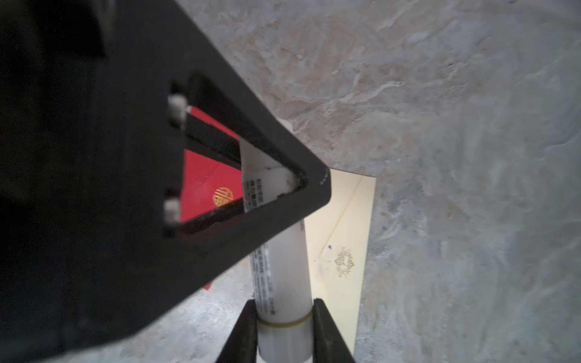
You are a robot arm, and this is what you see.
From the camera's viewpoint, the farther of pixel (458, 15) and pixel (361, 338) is pixel (458, 15).
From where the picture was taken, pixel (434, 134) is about 27.9 cm away.
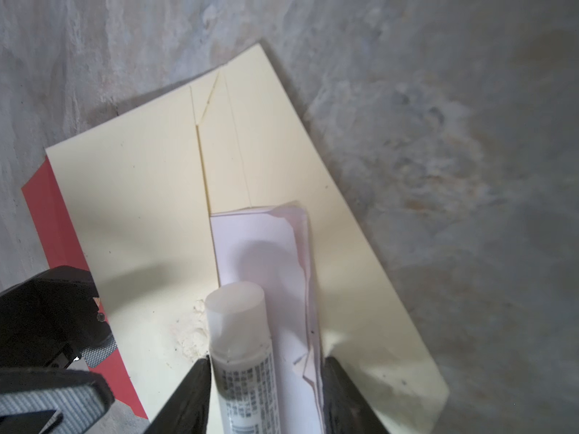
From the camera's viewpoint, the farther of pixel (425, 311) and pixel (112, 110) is pixel (112, 110).
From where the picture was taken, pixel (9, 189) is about 25.7 cm away.
